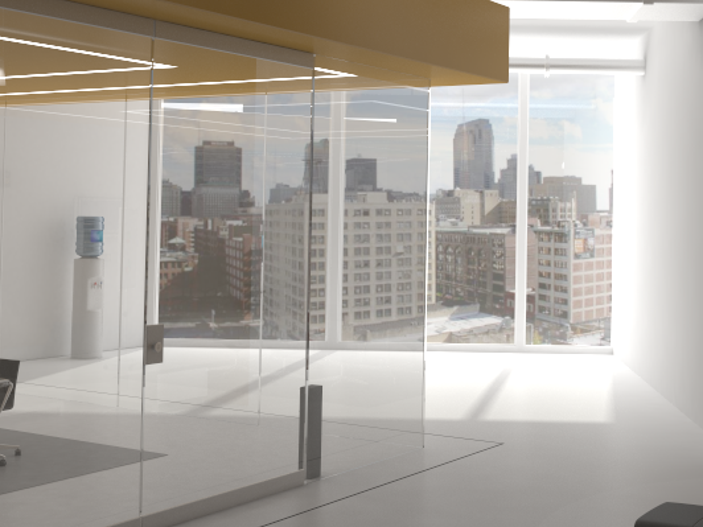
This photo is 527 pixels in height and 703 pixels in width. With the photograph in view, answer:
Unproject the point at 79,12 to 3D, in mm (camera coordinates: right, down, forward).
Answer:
(-1616, -1501, 7050)

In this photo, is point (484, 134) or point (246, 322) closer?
point (246, 322)

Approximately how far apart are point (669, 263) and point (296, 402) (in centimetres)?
594

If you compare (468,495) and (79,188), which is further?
(468,495)

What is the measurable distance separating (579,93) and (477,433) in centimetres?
802

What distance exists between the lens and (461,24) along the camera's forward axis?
32.2ft

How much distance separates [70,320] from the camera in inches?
281

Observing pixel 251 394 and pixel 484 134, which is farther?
pixel 484 134

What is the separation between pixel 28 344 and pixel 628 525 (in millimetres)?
4044

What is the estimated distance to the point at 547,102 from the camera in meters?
17.7

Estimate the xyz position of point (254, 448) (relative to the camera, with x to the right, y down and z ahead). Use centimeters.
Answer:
(-69, 132, 859)

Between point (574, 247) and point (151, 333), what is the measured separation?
36.4 ft

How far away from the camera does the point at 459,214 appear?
17.8 metres

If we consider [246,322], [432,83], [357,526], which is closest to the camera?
[357,526]

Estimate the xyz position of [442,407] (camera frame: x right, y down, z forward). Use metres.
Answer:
(0.98, 1.54, 12.71)

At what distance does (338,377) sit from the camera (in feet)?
30.8

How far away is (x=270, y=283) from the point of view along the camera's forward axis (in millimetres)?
8659

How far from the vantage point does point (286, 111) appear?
8.73 m

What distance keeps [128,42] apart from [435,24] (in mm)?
2985

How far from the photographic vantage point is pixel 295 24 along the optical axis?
7.95 meters

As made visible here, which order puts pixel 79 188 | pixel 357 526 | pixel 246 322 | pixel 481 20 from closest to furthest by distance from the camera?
pixel 79 188, pixel 357 526, pixel 246 322, pixel 481 20

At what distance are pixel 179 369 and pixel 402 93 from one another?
3389 millimetres

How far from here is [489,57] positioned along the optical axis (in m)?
10.3
